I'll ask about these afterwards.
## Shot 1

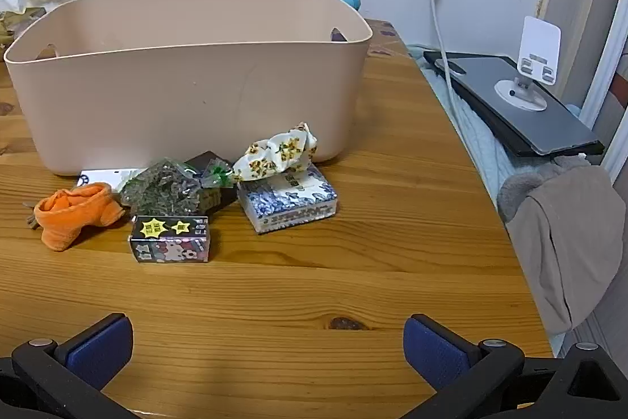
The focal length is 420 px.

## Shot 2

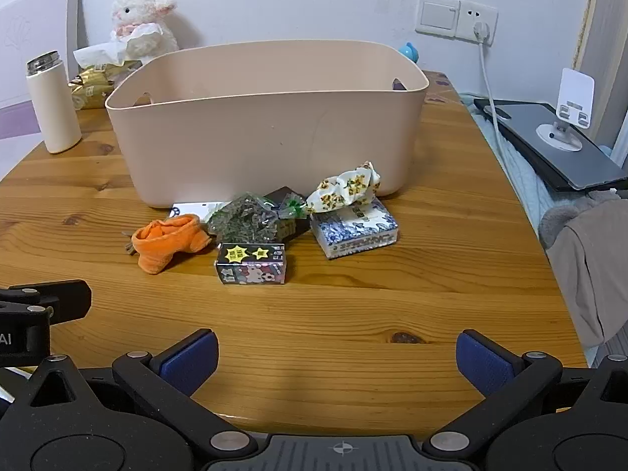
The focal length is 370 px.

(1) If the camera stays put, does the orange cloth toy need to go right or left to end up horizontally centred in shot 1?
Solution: Right
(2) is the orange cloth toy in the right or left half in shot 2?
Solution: Left
